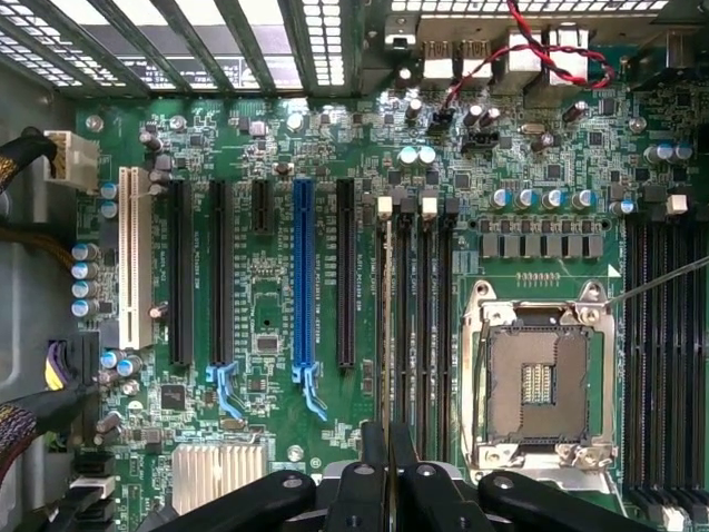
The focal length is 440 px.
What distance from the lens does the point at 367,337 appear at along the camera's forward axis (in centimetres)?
21.9

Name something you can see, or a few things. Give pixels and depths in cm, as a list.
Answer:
- open CPU socket (537, 377): 21.8 cm
- silver heatsink (216, 472): 21.2 cm
- ram (385, 323): 21.5 cm

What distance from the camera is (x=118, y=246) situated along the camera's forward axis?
0.708 feet

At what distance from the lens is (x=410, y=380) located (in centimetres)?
21.7

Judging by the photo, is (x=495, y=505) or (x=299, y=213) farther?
(x=299, y=213)

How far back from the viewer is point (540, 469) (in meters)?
0.212

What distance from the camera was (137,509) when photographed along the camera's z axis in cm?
21.8

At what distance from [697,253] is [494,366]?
0.376ft

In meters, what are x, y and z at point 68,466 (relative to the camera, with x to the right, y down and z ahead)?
(-0.142, 0.100, 0.213)

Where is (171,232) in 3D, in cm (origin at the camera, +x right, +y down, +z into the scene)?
(-8.9, -1.7, 21.3)

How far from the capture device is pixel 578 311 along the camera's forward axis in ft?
0.706

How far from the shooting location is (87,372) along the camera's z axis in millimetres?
205

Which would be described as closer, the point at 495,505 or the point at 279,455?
the point at 495,505

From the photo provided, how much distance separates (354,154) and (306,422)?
0.449ft

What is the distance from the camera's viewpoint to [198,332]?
218mm

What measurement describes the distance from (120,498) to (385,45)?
0.834 ft

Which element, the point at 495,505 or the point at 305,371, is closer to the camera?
the point at 495,505

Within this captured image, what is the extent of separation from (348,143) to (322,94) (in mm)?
27
